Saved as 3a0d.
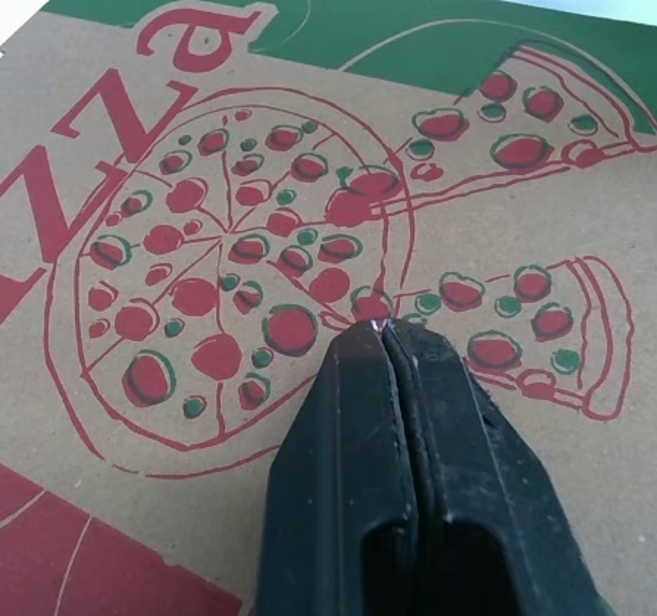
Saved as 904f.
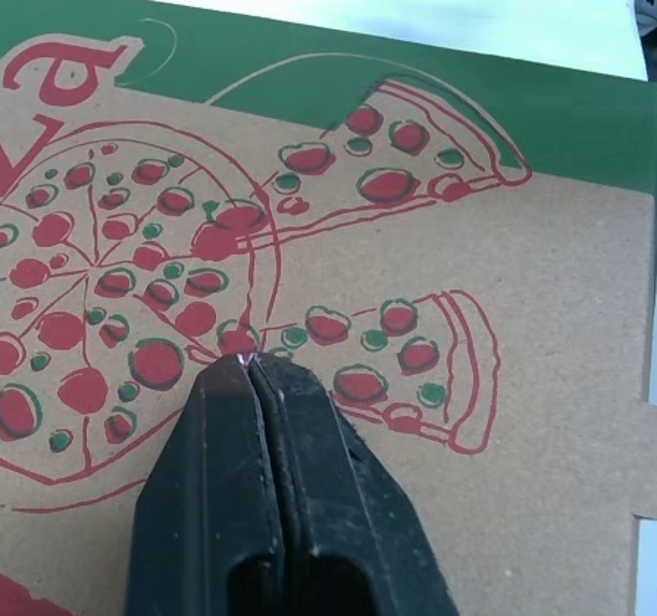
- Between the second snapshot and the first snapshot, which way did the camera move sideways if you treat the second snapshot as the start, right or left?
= left
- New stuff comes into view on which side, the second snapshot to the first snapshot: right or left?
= left
